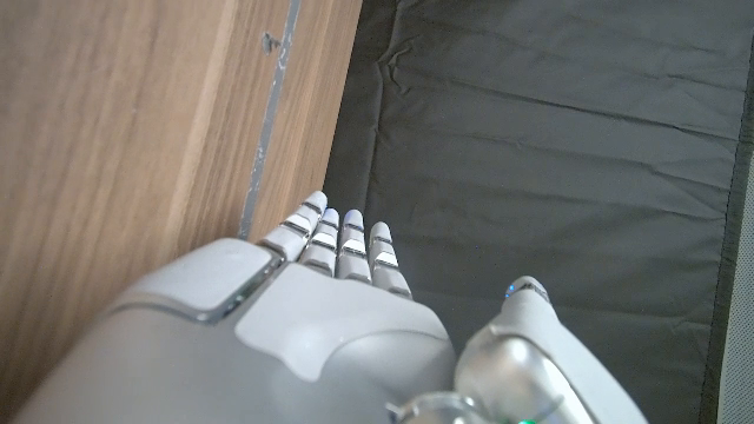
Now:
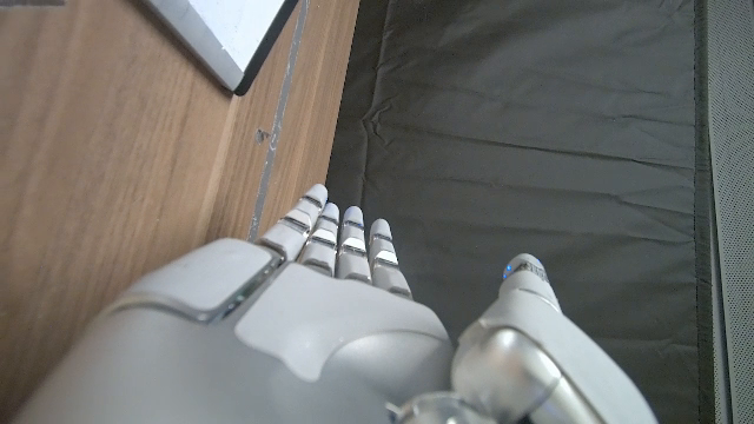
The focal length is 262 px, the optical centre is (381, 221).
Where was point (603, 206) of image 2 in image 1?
[634, 176]
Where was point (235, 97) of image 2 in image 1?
out of view
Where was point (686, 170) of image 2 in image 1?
[728, 141]
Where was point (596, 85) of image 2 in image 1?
[643, 37]
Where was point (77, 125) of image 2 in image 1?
out of view
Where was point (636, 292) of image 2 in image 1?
[657, 268]
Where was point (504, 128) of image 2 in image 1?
[536, 82]
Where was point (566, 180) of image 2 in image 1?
[597, 145]
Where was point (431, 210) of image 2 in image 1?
[449, 169]
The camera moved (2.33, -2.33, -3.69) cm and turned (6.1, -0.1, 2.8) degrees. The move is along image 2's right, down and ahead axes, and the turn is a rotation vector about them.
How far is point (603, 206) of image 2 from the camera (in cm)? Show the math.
In image 1: (634, 176)
Lens distortion: small
With the camera's turn undone = (634, 176) rotated by (-6.1, 0.1, -2.8) degrees = (629, 192)
Disparity in x = 629 − 603 = 26 px
Pixels from centre = 629 − 381 = 248 px
Depth = (focal length × move right − pixels from centre × move ahead) / disparity = (262 × 2.33 − 248 × (-3.69)) / 26 = (610.46 − (-915.12)) / 26 = 1525.58 / 26 = 58.7 cm
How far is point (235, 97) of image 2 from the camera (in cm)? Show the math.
In image 1: out of view, so can't triangulate
Depth by eye ≈ 20.7 cm
